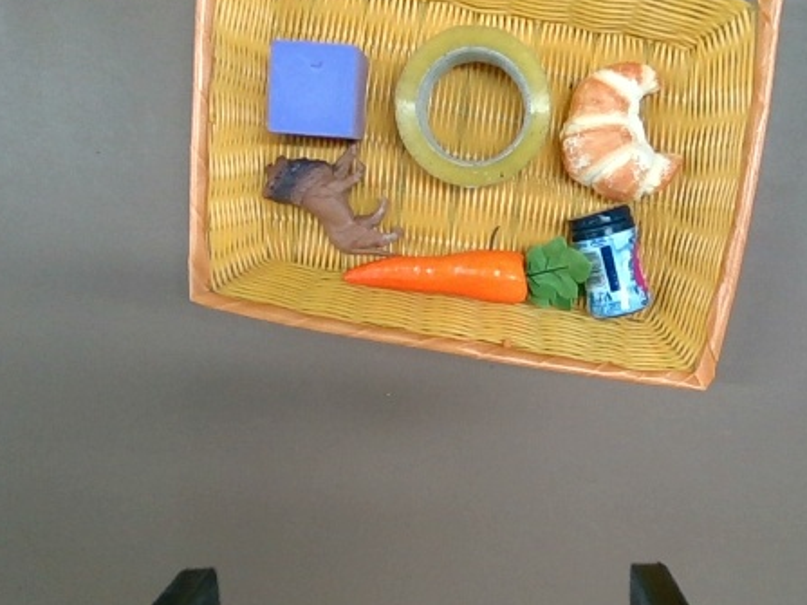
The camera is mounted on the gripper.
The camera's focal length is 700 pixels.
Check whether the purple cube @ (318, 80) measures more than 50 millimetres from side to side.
yes
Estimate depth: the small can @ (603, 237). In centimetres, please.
51.7 centimetres
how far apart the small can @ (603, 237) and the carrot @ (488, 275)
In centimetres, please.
9.2 centimetres
